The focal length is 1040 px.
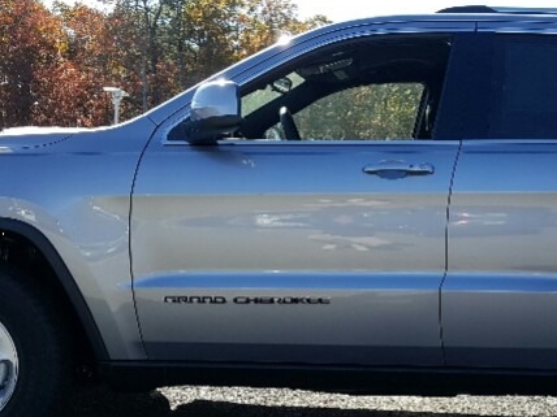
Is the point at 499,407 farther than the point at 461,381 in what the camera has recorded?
Yes

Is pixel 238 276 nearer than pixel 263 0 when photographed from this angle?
Yes

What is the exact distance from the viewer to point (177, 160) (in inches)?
177

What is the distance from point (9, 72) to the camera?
2129 inches

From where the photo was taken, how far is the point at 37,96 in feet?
180

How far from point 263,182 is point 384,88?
0.79 meters

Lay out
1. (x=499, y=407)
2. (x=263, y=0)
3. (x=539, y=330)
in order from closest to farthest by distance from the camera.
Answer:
(x=539, y=330), (x=499, y=407), (x=263, y=0)

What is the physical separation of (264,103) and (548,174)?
1287 mm

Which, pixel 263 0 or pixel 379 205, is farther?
pixel 263 0

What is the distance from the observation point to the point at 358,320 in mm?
4297

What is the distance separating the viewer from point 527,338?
4.20 metres

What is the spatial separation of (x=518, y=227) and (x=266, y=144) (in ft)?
3.70

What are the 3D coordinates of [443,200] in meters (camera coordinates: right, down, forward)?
(0.68, -0.03, 4.26)

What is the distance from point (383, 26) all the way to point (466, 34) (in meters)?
0.37

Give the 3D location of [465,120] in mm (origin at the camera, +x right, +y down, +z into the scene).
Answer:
(795, -378, 4422)

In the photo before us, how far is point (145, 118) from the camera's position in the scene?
183 inches

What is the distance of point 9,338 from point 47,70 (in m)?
52.2

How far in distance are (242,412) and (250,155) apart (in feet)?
5.68

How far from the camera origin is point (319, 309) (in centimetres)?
430

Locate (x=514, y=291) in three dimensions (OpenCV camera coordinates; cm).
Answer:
(96, 34, 417)

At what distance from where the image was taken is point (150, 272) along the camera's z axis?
176 inches

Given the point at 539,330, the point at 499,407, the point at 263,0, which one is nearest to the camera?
the point at 539,330

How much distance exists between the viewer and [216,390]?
6061mm
